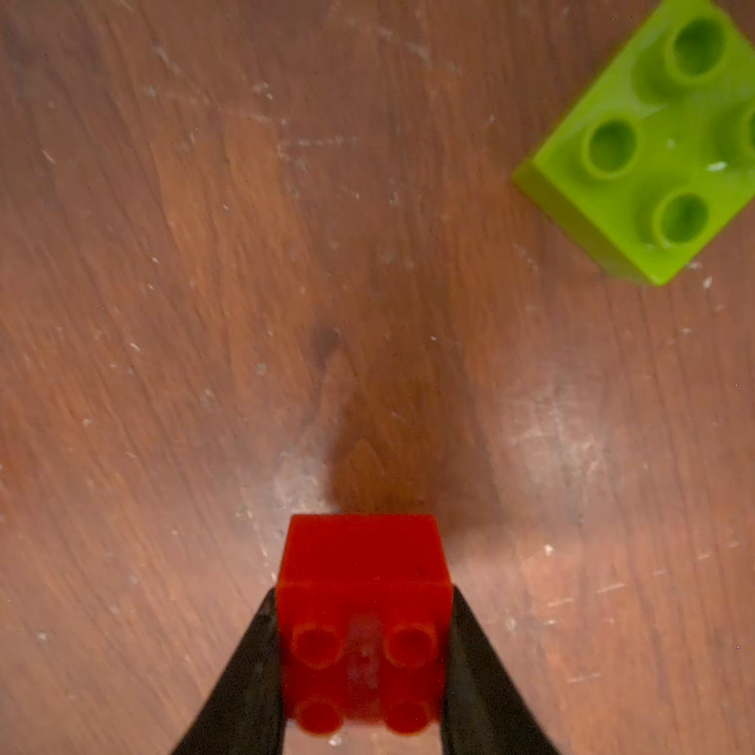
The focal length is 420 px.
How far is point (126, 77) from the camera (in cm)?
9.8
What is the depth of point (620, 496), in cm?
10.9
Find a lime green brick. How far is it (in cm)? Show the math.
Pixel: (687, 124)
Endpoints: (598, 78), (736, 212)
Size in pixels = √((736 - 598)² + (212 - 78)²) = 192 px
True size ≈ 3.2 cm
Depth = focal length × true size / size in pixels = 420 × 3.2 / 192 = 7.0 cm
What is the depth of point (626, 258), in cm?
7.8
